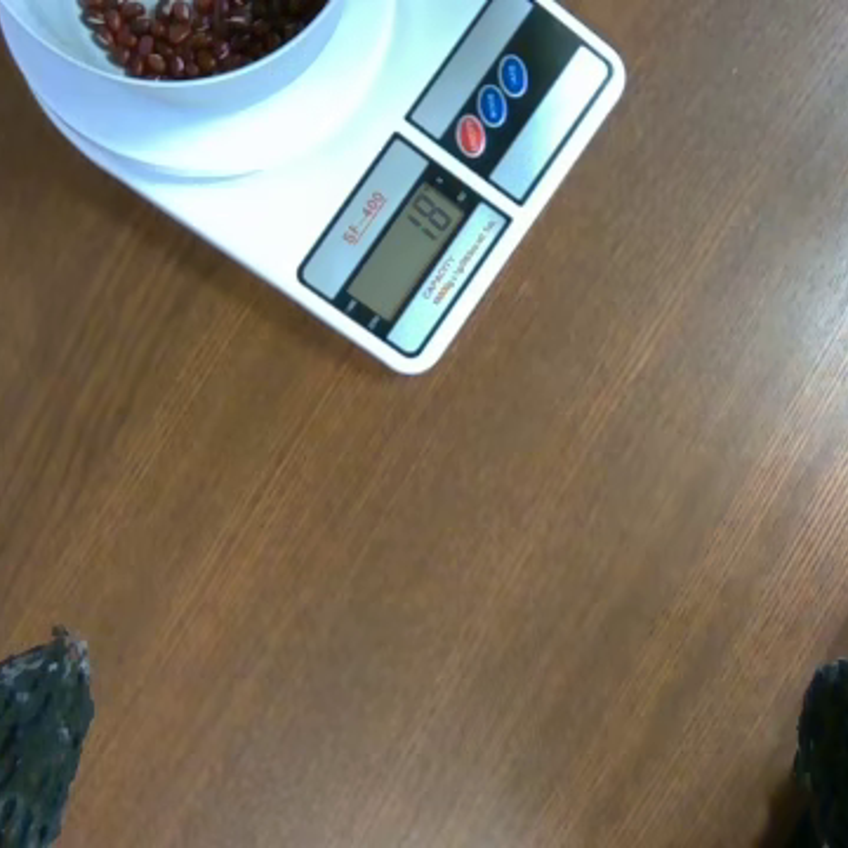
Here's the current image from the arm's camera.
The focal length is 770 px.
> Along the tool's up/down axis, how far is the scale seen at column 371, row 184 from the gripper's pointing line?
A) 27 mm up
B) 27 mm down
A)
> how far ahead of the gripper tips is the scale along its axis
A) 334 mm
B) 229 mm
B)
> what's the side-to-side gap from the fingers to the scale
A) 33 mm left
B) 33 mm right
A)
